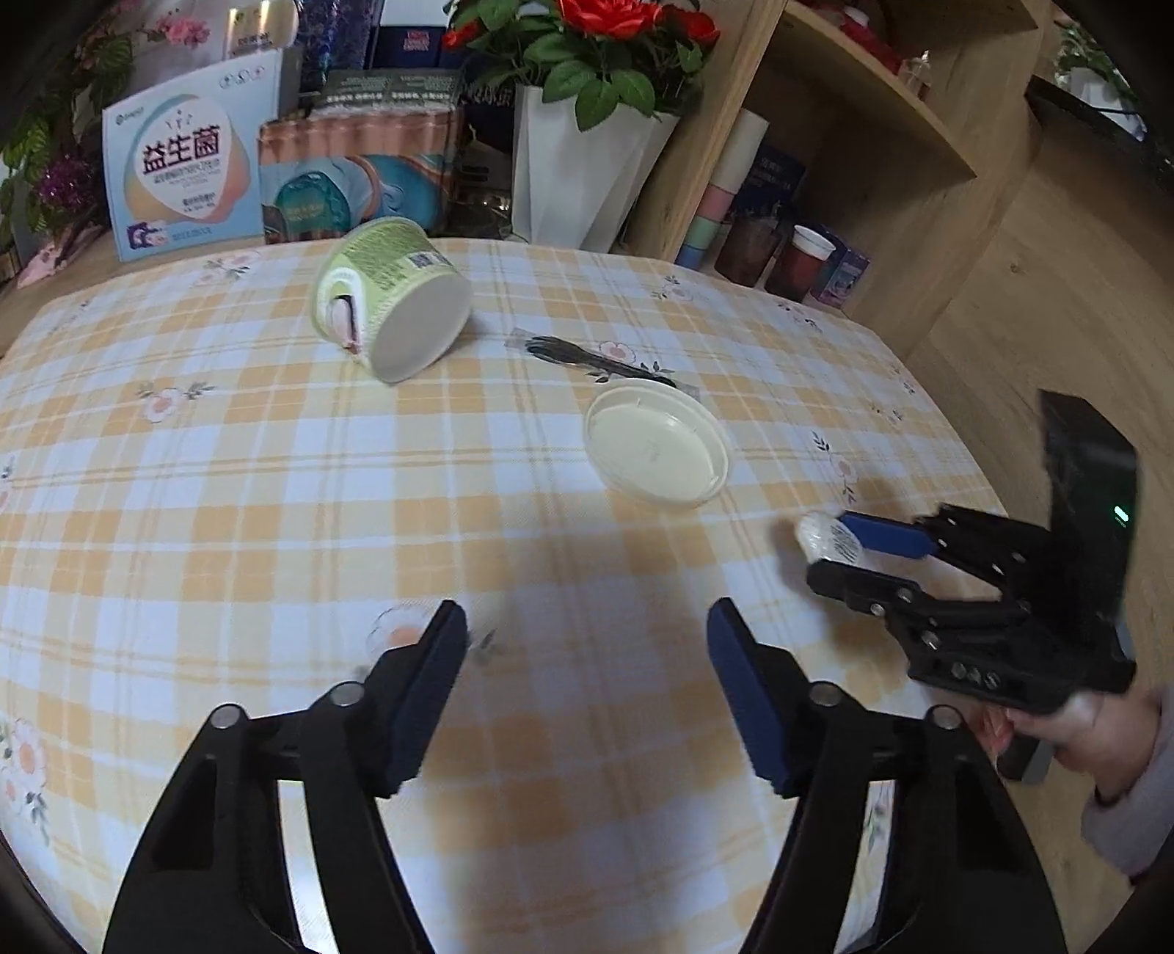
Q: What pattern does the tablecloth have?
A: Yellow and white checks with flowers
Q: I'm wondering how far the cream plastic lid at (657, 452) is from the black plastic fork at (588, 357). Use cm.
A: 8.4 centimeters
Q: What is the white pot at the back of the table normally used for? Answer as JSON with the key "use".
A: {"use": "holding plants or flowers"}
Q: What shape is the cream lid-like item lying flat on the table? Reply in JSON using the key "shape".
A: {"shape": "round"}
Q: Width of the cream plastic lid at (657, 452) please. Use cm.
A: 9.1 centimeters
